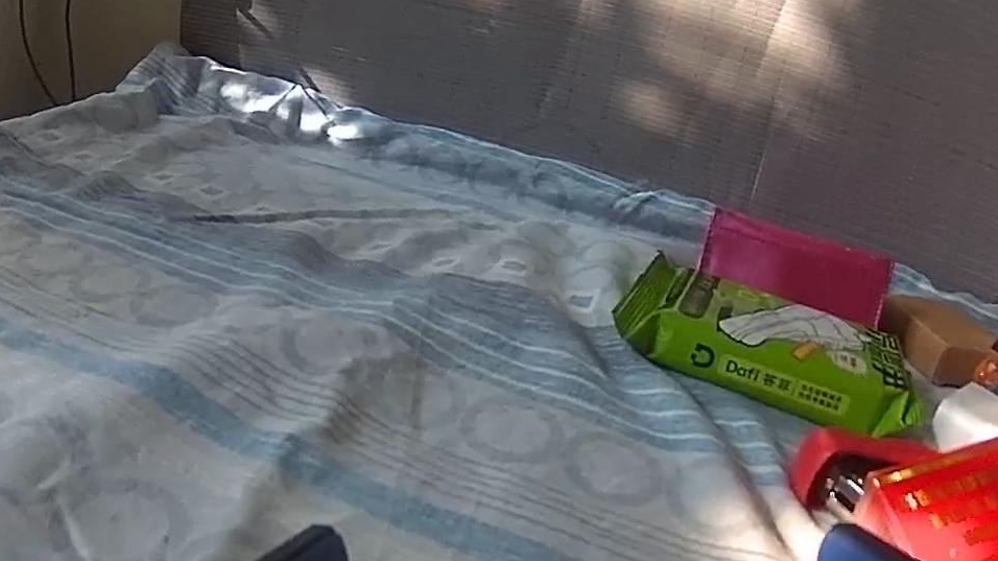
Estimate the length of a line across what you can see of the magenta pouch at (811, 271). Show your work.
Physical span: about 9.7 cm
Opposite edges: (705, 240), (887, 294)
Span in pixels = sqrt((887 - 705)^2 + (294 - 240)^2) = 190 px
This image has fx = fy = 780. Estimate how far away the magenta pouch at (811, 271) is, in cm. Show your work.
Distance = focal length * physical span / span in pixels = 780 * 9.7 / 190 = 39.8 cm
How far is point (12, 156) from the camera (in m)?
0.320
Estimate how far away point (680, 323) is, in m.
0.301
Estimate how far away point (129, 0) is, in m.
0.464
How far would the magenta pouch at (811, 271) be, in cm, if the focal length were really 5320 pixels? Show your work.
Distance = focal length * physical span / span in pixels = 5320 * 9.7 / 190 = 271.6 cm
